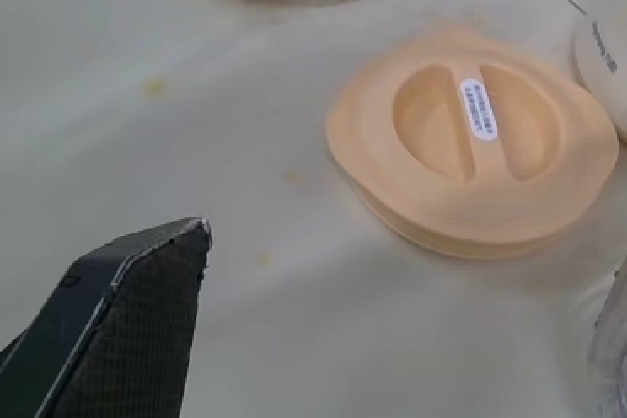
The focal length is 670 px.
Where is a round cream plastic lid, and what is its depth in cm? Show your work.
Location: (476, 147)
Edge pixels: (356, 76), (579, 215)
Span in the image = sqrt((579 - 356)^2 + (215 - 76)^2) = 263 px
True span: about 12.4 cm
Depth = focal length * true span / span in the image = 670 * 12.4 / 263 = 31.6 cm
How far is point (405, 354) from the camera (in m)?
0.265
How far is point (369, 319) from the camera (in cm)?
27.2
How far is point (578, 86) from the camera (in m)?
0.345
